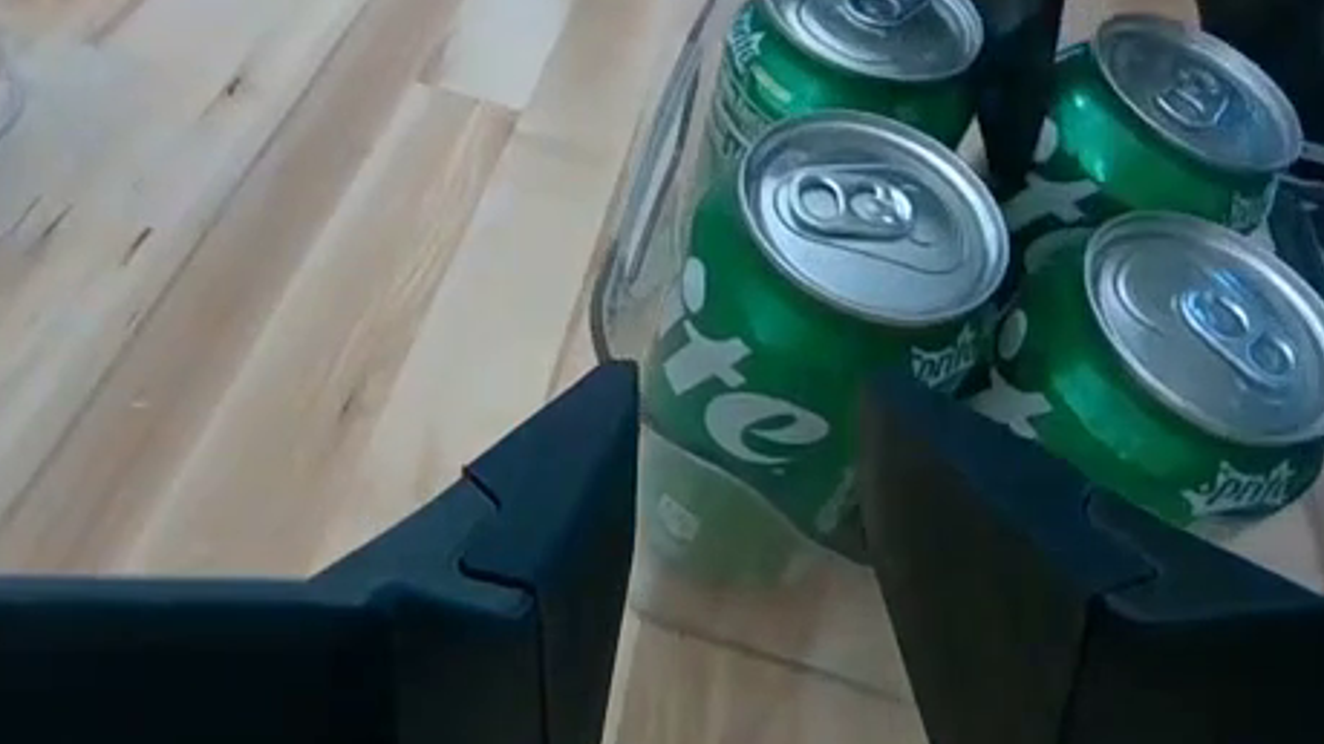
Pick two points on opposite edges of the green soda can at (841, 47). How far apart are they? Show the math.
True size ~ 6.3 cm
Edge pixels: (724, 57), (983, 37)
Size in the image = sqrt((983 - 724)**2 + (57 - 37)**2) = 260 px
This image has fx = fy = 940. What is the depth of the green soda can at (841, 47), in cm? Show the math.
Depth = focal length * true size / size in the image = 940 * 6.3 / 260 = 22.8 cm
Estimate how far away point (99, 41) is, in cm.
34.8
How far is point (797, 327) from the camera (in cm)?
17.2
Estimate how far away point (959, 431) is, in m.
0.086
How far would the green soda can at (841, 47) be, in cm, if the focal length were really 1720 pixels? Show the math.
Depth = focal length * true size / size in the image = 1720 * 6.3 / 260 = 41.7 cm
